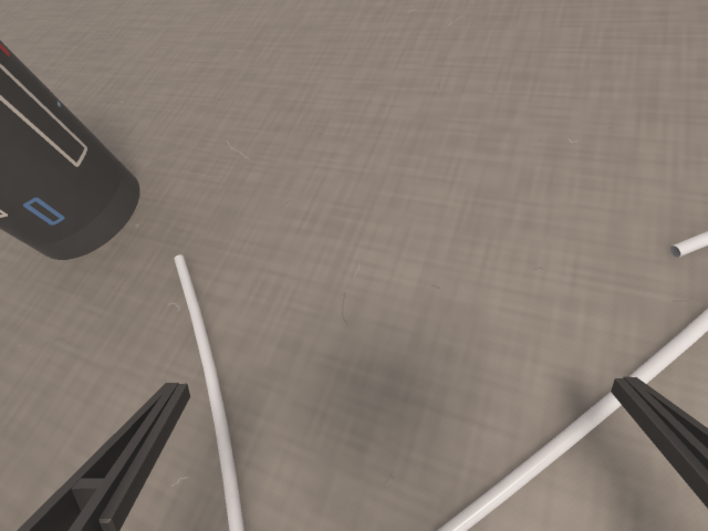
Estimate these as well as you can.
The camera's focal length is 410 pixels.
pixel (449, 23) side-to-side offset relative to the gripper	5 centimeters to the right
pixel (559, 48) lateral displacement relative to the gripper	10 centimeters to the right
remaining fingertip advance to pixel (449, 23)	20 centimeters
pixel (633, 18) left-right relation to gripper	right
